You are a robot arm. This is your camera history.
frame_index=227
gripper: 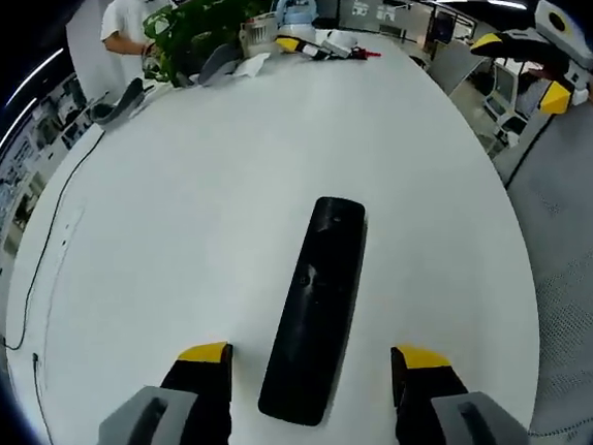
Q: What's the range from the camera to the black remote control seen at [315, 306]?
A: Around 11.8 cm.
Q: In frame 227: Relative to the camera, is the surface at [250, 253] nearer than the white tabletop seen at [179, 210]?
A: Yes.
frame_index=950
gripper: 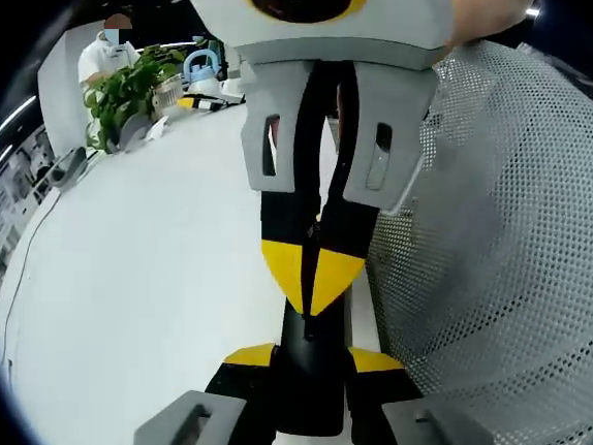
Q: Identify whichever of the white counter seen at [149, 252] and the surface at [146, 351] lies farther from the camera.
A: The white counter seen at [149, 252].
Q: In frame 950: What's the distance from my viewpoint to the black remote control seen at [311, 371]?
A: Around 9.1 cm.
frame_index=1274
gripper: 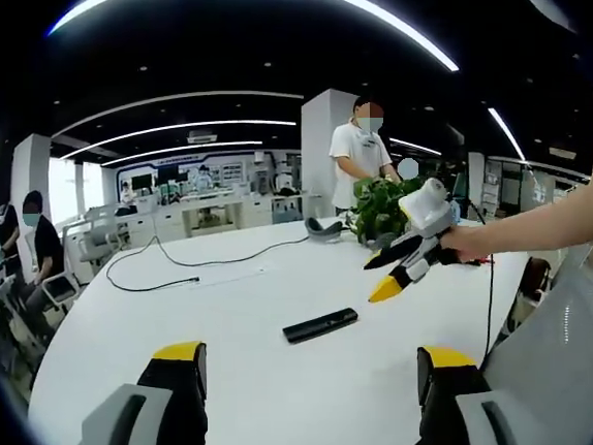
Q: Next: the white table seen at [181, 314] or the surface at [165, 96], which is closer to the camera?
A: The white table seen at [181, 314].
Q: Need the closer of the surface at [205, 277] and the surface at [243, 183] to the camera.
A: The surface at [205, 277].
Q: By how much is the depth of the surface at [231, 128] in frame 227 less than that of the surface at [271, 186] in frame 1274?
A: 323.4 cm.
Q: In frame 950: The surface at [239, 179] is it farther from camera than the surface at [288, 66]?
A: Yes.
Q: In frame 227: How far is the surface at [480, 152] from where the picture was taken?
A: Around 21.7 cm.
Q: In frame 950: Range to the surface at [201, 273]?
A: Around 16.4 cm.
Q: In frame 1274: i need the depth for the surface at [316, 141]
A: Around 322.9 cm.
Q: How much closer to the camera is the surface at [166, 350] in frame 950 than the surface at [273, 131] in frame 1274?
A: 565.8 cm.
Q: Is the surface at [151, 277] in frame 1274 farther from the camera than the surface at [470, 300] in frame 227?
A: Yes.
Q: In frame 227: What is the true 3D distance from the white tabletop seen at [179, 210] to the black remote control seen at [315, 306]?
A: Around 15.0 cm.
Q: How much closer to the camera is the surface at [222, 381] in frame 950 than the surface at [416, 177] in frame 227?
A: 12.1 cm.
